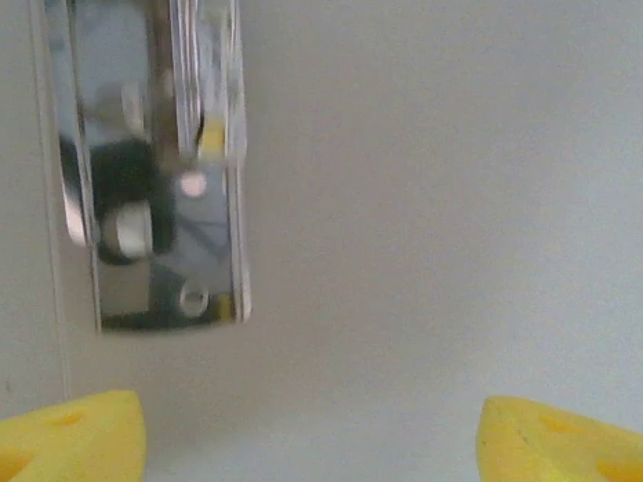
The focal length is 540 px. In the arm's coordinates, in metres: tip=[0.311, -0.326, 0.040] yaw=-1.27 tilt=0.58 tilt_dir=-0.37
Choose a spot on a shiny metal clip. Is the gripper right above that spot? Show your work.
Shiny metal clip: pixel (149, 131)
Where the gripper would land: (266, 377)
Error right in the picture: about -0.025 m
Error up in the picture: about 0.053 m
Picture right, in the arm's axes = (cos(yaw), sin(yaw)) = (cos(-1.27), sin(-1.27)) = (0.296, -0.955)
Picture up, in the arm's axes = (-sin(yaw), cos(yaw)) = (0.955, 0.296)
Move = error right * picture right + error up * picture up = -0.025 * (0.296, -0.955) + 0.053 * (0.955, 0.296) = (0.043, 0.040) m
New position = tip + move = (0.311, -0.326) + (0.043, 0.040) = (0.354, -0.286) m
Distance to move = sqrt(0.043^2 + 0.040^2) = 0.059 m
Lined up (within 0.02 m)? 0.059 >= 0.02, so no
